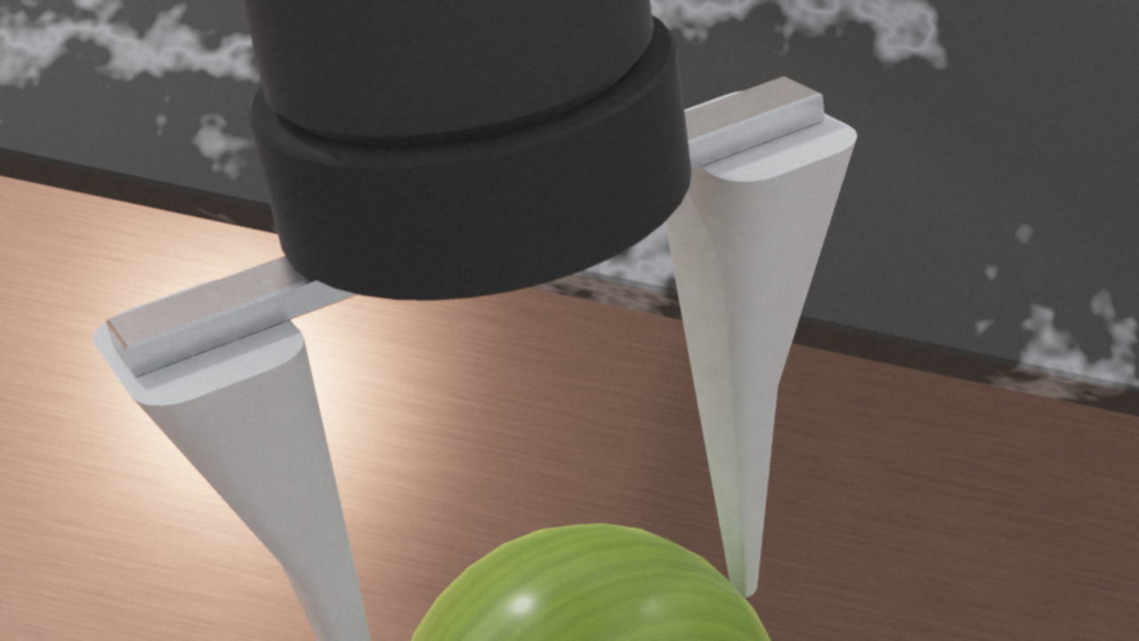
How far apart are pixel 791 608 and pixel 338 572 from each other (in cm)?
100.3

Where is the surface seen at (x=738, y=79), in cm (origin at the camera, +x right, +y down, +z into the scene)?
(7.1, -10.1, 76.4)

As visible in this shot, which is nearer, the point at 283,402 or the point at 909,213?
the point at 283,402

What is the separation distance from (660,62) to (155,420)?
99 millimetres

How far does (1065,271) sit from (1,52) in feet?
1.477

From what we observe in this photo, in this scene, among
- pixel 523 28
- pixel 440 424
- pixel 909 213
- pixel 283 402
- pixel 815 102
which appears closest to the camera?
pixel 523 28

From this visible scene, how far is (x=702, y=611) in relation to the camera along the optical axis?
1.150 feet

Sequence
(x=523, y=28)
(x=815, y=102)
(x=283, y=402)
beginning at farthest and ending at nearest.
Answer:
1. (x=815, y=102)
2. (x=283, y=402)
3. (x=523, y=28)

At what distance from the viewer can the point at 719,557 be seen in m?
1.305

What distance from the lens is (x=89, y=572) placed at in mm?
1306

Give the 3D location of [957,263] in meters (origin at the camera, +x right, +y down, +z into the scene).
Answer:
(0.155, -0.023, 0.733)

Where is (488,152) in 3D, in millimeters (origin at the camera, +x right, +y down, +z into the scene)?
(-12, -25, 276)

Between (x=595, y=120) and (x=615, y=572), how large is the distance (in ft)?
0.345

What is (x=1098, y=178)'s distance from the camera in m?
0.746

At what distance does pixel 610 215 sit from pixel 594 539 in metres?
0.094

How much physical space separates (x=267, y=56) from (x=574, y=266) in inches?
2.30

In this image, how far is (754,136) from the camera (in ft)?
1.095

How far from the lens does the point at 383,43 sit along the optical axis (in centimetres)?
27.0

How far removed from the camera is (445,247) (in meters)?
0.283

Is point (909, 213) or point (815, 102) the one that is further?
point (909, 213)

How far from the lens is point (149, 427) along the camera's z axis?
4.411 ft

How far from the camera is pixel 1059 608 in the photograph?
1.290 m

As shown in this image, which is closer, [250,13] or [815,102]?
[250,13]
